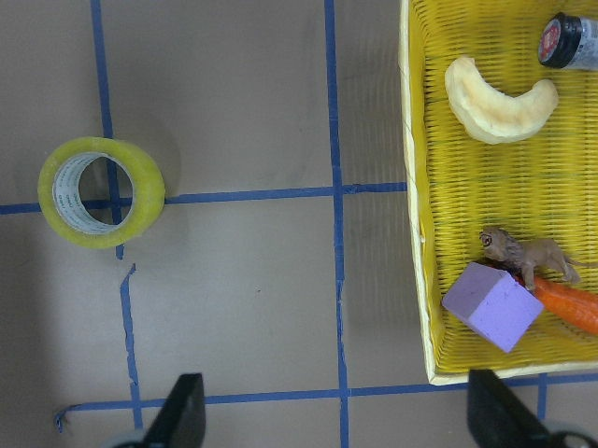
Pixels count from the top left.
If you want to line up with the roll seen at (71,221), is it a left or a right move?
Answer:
left
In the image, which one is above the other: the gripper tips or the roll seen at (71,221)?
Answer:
the roll seen at (71,221)
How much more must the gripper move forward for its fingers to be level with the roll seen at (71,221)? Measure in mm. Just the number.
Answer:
276
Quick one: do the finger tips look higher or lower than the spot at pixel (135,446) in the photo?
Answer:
higher
